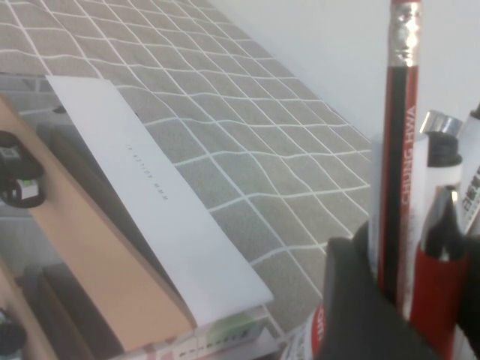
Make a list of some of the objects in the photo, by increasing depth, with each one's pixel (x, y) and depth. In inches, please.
black plastic part: [443, 238]; 4.1 in
red marker: [404, 30]; 4.1 in
black plastic part: [443, 147]; 5.1 in
brown cardboard strip: [136, 303]; 7.4 in
white paper strip: [215, 282]; 8.4 in

